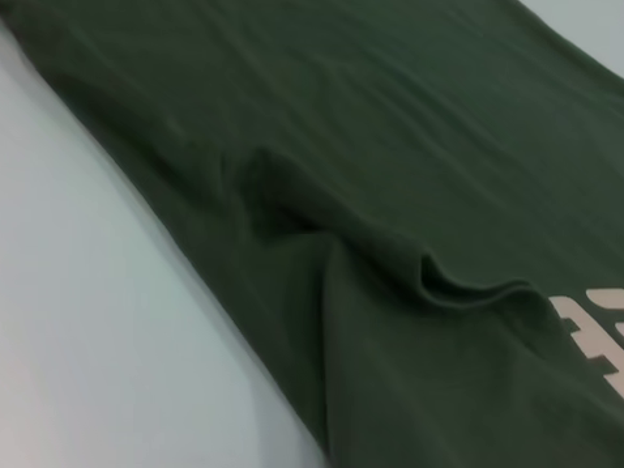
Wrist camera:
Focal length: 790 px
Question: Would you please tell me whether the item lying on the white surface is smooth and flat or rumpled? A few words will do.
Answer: Rumpled, with raised folds

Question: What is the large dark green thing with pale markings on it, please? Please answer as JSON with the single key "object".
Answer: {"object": "a piece of fabric, probably a shirt"}

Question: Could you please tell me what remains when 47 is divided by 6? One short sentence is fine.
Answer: The remainder is 5.

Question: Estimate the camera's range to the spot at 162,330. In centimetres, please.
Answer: ~24.1 centimeters.

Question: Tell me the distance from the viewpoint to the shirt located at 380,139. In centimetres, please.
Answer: ~40.0 centimeters.

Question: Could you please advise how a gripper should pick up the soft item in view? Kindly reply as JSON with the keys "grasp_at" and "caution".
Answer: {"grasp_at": "a raised fold near the middle", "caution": "pinch gently and lift slowly so it does not slip or snag"}

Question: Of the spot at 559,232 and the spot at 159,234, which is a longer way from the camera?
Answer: The spot at 559,232.

